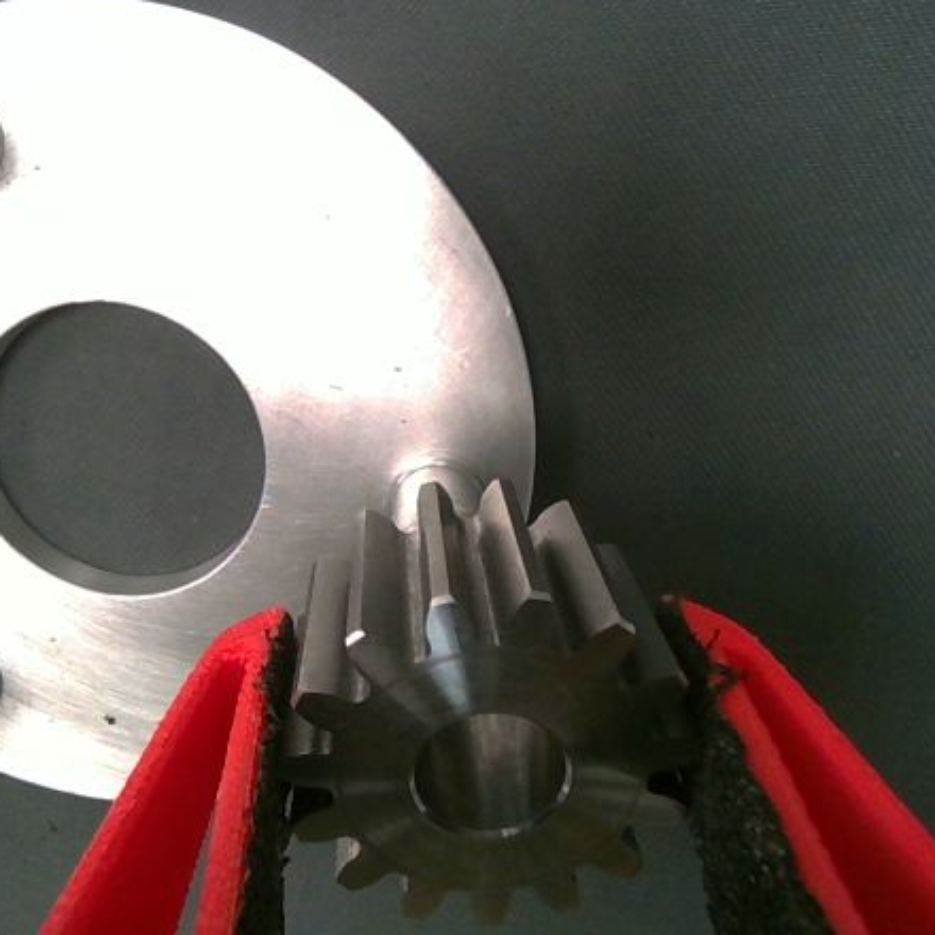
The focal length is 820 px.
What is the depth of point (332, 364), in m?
0.13
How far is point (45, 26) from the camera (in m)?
0.11
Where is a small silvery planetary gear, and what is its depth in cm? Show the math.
Location: (489, 685)
Edges: (295, 686), (683, 716)
Size in the image = √((683 - 295)² + (716 - 686)²) = 389 px
Actual size ≈ 3.8 cm
Depth = focal length × actual size / size in the image = 820 × 3.8 / 389 = 8.0 cm
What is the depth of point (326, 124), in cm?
11.6
